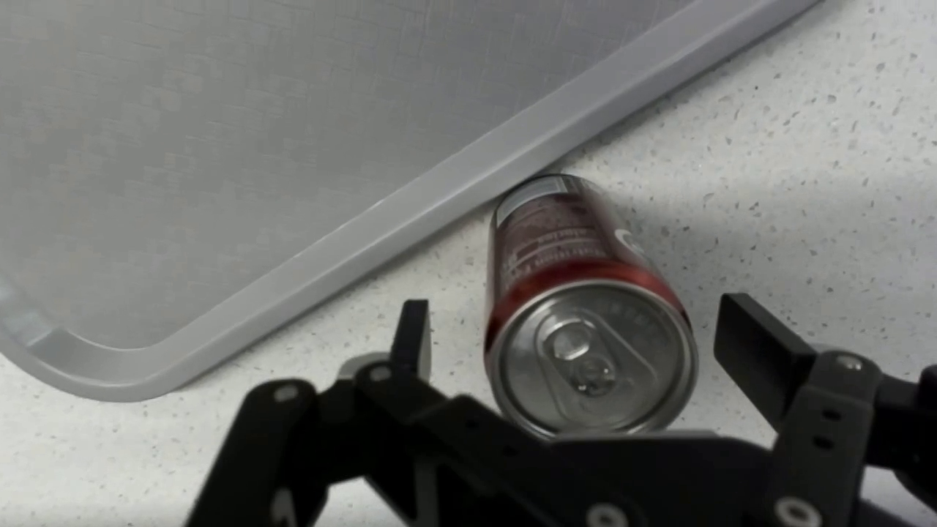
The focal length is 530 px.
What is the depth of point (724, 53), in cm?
18.7
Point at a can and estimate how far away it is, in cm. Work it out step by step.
Pixel: (590, 345)
Opposite edges: (487, 308), (679, 299)
Apparent span = sqrt((679 - 487)**2 + (308 - 299)**2) = 192 px
True span ~ 5.0 cm
Depth = focal length * true span / apparent span = 530 * 5.0 / 192 = 13.8 cm
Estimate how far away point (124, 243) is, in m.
0.24
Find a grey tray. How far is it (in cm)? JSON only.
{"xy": [249, 140], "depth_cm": 21.9}
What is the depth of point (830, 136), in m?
0.21
